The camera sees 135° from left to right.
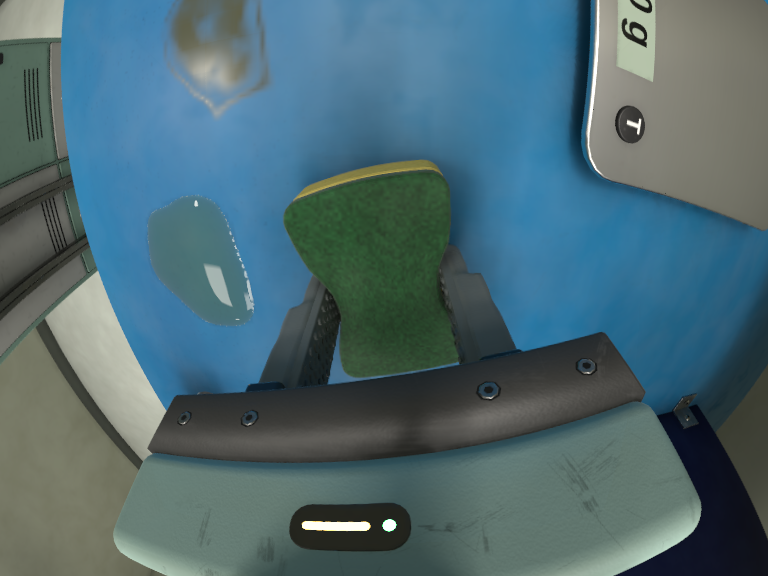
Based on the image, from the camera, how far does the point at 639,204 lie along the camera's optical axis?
14.2cm

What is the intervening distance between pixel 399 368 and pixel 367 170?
9.5 centimetres

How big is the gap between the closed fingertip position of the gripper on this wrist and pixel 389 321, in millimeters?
23

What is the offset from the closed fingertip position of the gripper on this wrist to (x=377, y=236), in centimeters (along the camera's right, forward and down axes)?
(-0.4, -3.0, -1.4)

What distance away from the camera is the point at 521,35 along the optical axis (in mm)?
105

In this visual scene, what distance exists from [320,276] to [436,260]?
1.85 inches

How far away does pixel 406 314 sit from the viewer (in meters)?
0.141

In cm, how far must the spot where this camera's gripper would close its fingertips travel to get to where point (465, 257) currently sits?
4.3

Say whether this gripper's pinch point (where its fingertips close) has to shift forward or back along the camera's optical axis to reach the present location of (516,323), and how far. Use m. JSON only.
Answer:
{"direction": "forward", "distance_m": 0.033}

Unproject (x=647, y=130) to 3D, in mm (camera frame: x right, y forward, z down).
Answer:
(124, 105, -74)

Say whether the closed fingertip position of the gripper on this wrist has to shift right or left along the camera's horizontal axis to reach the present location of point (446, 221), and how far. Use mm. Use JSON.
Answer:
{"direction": "right", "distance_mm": 22}

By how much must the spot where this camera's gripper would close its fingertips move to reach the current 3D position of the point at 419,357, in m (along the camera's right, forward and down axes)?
(0.016, 0.002, 0.039)

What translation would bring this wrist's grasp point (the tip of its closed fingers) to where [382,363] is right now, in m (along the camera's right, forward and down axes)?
(-0.002, 0.005, 0.043)

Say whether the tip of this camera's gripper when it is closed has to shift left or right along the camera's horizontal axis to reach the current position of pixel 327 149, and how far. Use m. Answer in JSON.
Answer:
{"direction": "left", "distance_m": 0.027}

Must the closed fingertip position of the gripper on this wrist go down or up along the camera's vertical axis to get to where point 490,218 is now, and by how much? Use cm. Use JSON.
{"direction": "up", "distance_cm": 2.8}

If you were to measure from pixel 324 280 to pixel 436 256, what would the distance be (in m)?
0.046

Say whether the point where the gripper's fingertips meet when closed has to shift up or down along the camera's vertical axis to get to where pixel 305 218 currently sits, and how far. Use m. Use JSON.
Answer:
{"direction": "up", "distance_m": 0.020}

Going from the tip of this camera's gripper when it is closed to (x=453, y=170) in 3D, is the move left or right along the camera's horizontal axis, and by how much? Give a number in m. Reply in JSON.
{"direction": "right", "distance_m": 0.030}

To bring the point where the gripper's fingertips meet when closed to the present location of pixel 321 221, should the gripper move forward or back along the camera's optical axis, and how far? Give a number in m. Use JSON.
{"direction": "back", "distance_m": 0.034}

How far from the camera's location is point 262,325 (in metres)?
0.190
